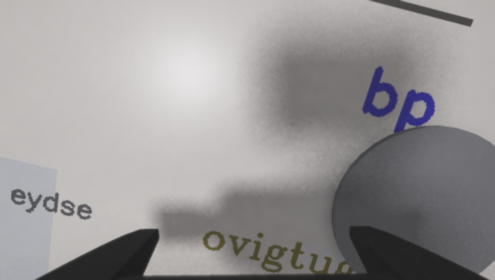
Ignoring sideways offset, the coaster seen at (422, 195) is ahead of the fingertips along the tool axis by 16 millimeters.
To center on the coaster, the arm must translate right.
Distance from the claw tips to pixel (222, 153) is estimated at 38 millimeters.
Distance from the fingertips to pixel (227, 156): 36 millimeters.
In the plane normal to the approach direction, the tool must move to align with pixel (244, 70) by 4 millimeters to the left and 67 millimeters up.
Moving straight along its axis, the tool tip reaches the level of pixel (244, 70) after 20 millimeters.
The vertical component of the coaster's offset from the gripper axis, in the wrist image, is 10 millimeters up.
